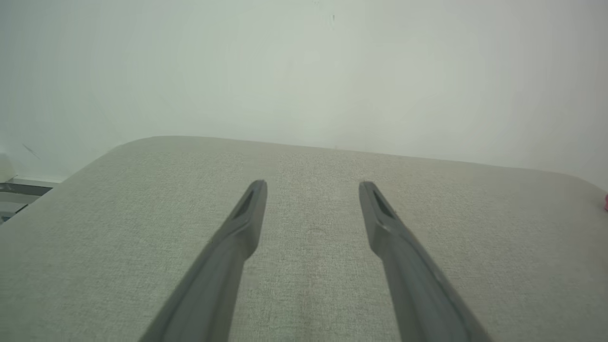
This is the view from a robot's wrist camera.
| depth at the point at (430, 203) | 0.318 metres |
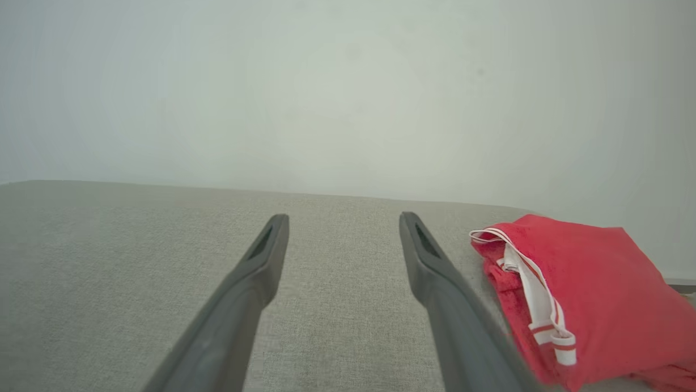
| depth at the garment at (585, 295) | 0.208 metres |
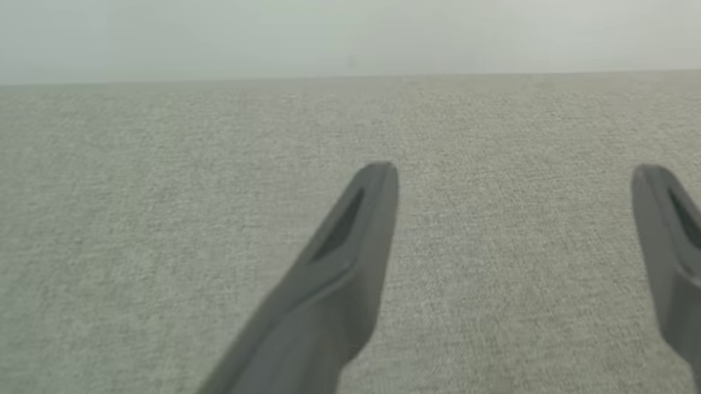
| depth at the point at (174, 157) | 0.250 metres |
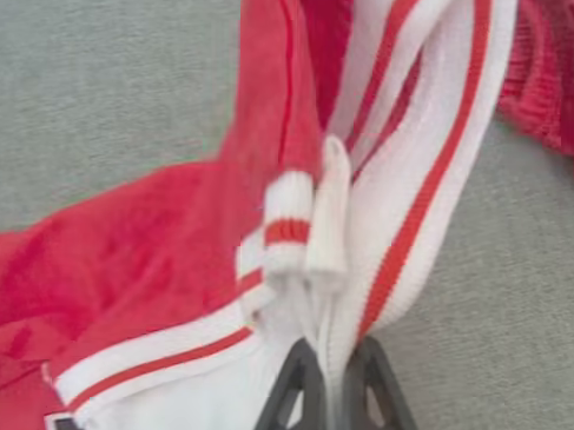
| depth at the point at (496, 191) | 0.227 metres |
